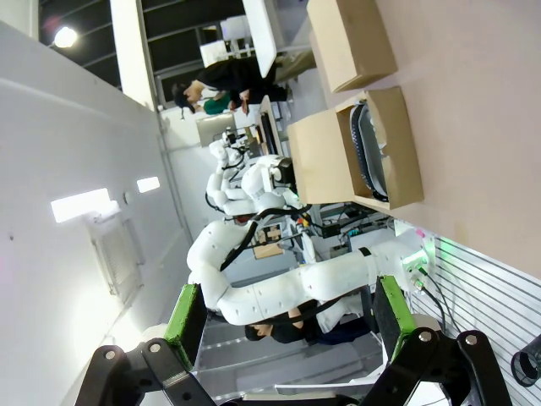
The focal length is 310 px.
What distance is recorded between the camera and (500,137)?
1.116 feet

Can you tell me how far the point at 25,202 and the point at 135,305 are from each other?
5.610 ft

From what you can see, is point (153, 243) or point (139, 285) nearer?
point (139, 285)

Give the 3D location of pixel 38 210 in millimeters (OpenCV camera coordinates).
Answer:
(-1646, 1, 1760)

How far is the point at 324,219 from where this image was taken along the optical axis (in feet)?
9.167

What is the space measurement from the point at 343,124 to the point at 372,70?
0.204 meters

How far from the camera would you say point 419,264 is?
843mm

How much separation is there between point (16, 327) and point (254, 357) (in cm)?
334.6

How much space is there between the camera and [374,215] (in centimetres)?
258.0

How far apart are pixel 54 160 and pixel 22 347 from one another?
1502mm

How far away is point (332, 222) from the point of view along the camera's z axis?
2.669m

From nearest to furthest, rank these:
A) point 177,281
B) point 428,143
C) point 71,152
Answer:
point 428,143
point 71,152
point 177,281

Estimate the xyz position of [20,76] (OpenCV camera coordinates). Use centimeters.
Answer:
(-188.2, -100.5, 161.6)

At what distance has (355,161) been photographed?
74.9cm

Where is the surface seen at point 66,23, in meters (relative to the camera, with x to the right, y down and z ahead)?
(-3.761, -3.441, 4.042)

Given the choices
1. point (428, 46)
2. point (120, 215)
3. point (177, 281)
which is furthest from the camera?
point (177, 281)

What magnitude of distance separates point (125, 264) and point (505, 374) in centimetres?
324.9

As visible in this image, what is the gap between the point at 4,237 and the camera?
134.8 centimetres

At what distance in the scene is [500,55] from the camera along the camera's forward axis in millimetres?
286

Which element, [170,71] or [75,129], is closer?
[75,129]

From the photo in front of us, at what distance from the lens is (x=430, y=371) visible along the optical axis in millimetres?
88

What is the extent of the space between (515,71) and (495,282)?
19.56 inches

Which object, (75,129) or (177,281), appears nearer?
(75,129)
